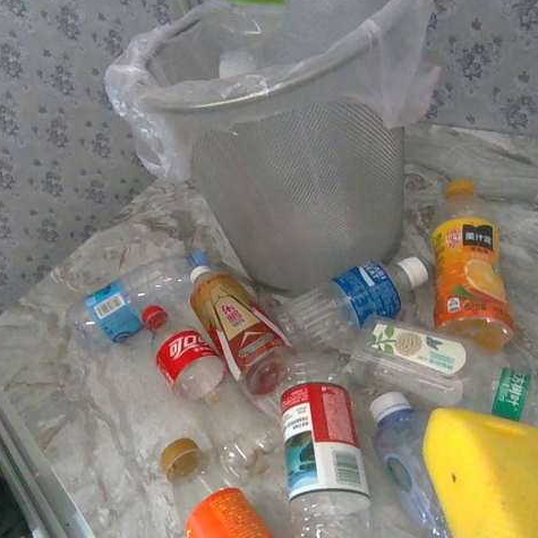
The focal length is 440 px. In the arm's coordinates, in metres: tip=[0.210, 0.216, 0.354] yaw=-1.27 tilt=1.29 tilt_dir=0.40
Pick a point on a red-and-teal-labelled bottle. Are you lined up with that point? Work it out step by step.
Red-and-teal-labelled bottle: at (325, 440)
Going straight down, the gripper lands: below the picture
Error right in the picture ≈ 0.002 m
Error up in the picture ≈ 0.122 m
Picture right, in the arm's axes = (cos(yaw), sin(yaw)) = (cos(-1.27), sin(-1.27)) = (0.296, -0.955)
Picture up, in the arm's axes = (-sin(yaw), cos(yaw)) = (0.955, 0.296)
Move = error right × picture right + error up × picture up = 0.002 × (0.296, -0.955) + 0.122 × (0.955, 0.296) = (0.117, 0.034) m
Goal = tip + move = (0.210, 0.216) + (0.117, 0.034) = (0.327, 0.250) m
Length of the move = √(0.117² + 0.034²) = 0.122 m
Lined up (within 0.02 m)? 0.122 ≥ 0.02, so no
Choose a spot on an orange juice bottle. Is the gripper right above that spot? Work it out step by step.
Orange juice bottle: at (467, 276)
Going straight down, the gripper lands: below the picture
Error right in the picture ≈ 0.162 m
Error up in the picture ≈ 0.246 m
Picture right, in the arm's axes = (cos(yaw), sin(yaw)) = (cos(-1.27), sin(-1.27)) = (0.296, -0.955)
Picture up, in the arm's axes = (-sin(yaw), cos(yaw)) = (0.955, 0.296)
Move = error right × picture right + error up × picture up = 0.162 × (0.296, -0.955) + 0.246 × (0.955, 0.296) = (0.283, -0.082) m
Goal = tip + move = (0.210, 0.216) + (0.283, -0.082) = (0.493, 0.134) m
Length of the move = √(0.283² + (-0.082)²) = 0.295 m
Lined up (within 0.02 m)? 0.295 ≥ 0.02, so no
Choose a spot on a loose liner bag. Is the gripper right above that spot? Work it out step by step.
Loose liner bag: at (141, 80)
Going straight down, the gripper lands: below the picture
Error right in the picture ≈ -0.073 m
Error up in the picture ≈ 0.383 m
Picture right, in the arm's axes = (cos(yaw), sin(yaw)) = (cos(-1.27), sin(-1.27)) = (0.296, -0.955)
Picture up, in the arm's axes = (-sin(yaw), cos(yaw)) = (0.955, 0.296)
Move = error right × picture right + error up × picture up = -0.073 × (0.296, -0.955) + 0.383 × (0.955, 0.296) = (0.344, 0.183) m
Goal = tip + move = (0.210, 0.216) + (0.344, 0.183) = (0.554, 0.399) m
Length of the move = √(0.344² + 0.183²) = 0.390 m
Lined up (within 0.02 m)? 0.390 ≥ 0.02, so no
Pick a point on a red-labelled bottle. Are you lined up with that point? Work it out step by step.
Red-labelled bottle: at (191, 356)
Going straight down, the gripper lands: below the picture
Error right in the picture ≈ -0.112 m
Error up in the picture ≈ 0.233 m
Picture right, in the arm's axes = (cos(yaw), sin(yaw)) = (cos(-1.27), sin(-1.27)) = (0.296, -0.955)
Picture up, in the arm's axes = (-sin(yaw), cos(yaw)) = (0.955, 0.296)
Move = error right × picture right + error up × picture up = -0.112 × (0.296, -0.955) + 0.233 × (0.955, 0.296) = (0.189, 0.176) m
Goal = tip + move = (0.210, 0.216) + (0.189, 0.176) = (0.399, 0.392) m
Length of the move = √(0.189² + 0.176²) = 0.258 m
Lined up (within 0.02 m)? 0.258 ≥ 0.02, so no
